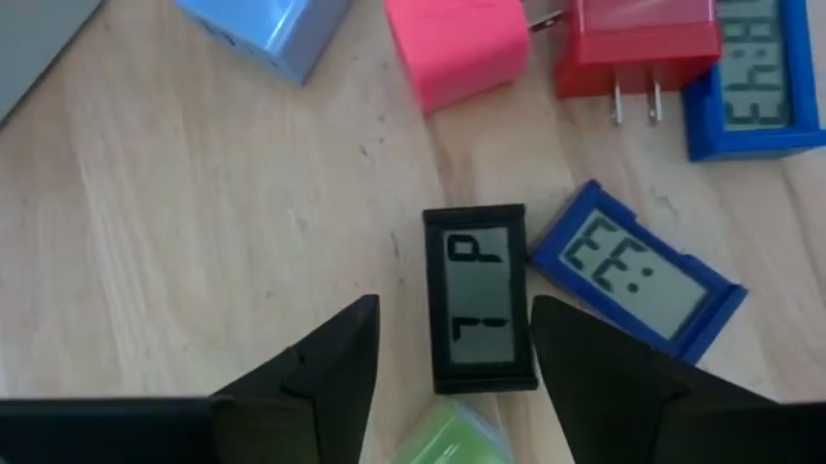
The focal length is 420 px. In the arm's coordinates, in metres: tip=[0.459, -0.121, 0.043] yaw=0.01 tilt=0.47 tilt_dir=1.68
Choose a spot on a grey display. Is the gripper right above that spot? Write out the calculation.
Grey display: pixel (478, 258)
Going straight down, the gripper lands at: (452, 303)
Gap right in the picture ≈ 0.009 m
Gap up in the picture ≈ 0.015 m
Picture right, in the arm's axes = (cos(yaw), sin(yaw)) = (cos(0.01), sin(0.01)) = (1.000, 0.010)
Picture up, in the arm's axes = (-sin(yaw), cos(yaw)) = (-0.010, 1.000)
Move = gap right · picture right + gap up · picture up = 0.009 · (1.000, 0.010) + 0.015 · (-0.010, 1.000) = (0.009, 0.015) m
New position = tip + move = (0.459, -0.121) + (0.009, 0.015) = (0.468, -0.106) m
Distance to move = √(0.009² + 0.015²) = 0.017 m
Lined up (within 0.02 m)? 0.017 < 0.02, so yes
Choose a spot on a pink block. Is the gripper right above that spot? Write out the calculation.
Pink block: pixel (460, 38)
Going straight down, the gripper lands at: (452, 303)
Gap right in the picture ≈ 0.004 m
Gap up in the picture ≈ 0.079 m
Picture right, in the arm's axes = (cos(yaw), sin(yaw)) = (cos(0.01), sin(0.01)) = (1.000, 0.010)
Picture up, in the arm's axes = (-sin(yaw), cos(yaw)) = (-0.010, 1.000)
Move = gap right · picture right + gap up · picture up = 0.004 · (1.000, 0.010) + 0.079 · (-0.010, 1.000) = (0.003, 0.079) m
New position = tip + move = (0.459, -0.121) + (0.003, 0.079) = (0.462, -0.042) m
Distance to move = √(0.003² + 0.079²) = 0.079 m
Lined up (within 0.02 m)? 0.079 ≥ 0.02, so no
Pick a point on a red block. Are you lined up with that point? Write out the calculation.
Red block: pixel (640, 40)
Going straight down, the gripper lands at: (452, 303)
Gap right in the picture ≈ 0.058 m
Gap up in the picture ≈ 0.078 m
Picture right, in the arm's axes = (cos(yaw), sin(yaw)) = (cos(0.01), sin(0.01)) = (1.000, 0.010)
Picture up, in the arm's axes = (-sin(yaw), cos(yaw)) = (-0.010, 1.000)
Move = gap right · picture right + gap up · picture up = 0.058 · (1.000, 0.010) + 0.078 · (-0.010, 1.000) = (0.057, 0.079) m
New position = tip + move = (0.459, -0.121) + (0.057, 0.079) = (0.516, -0.042) m
Distance to move = √(0.057² + 0.079²) = 0.097 m
Lined up (within 0.02 m)? 0.097 ≥ 0.02, so no
